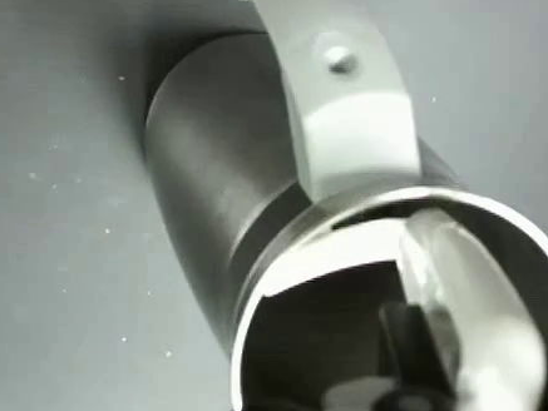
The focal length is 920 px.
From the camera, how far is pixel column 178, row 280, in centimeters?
43.7 cm

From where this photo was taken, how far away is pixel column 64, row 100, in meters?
0.403 m

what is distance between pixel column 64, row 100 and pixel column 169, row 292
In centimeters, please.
10.2 cm

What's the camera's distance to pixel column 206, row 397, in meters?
0.459 m

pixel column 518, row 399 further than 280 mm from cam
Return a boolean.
false

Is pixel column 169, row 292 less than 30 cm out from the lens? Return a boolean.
false

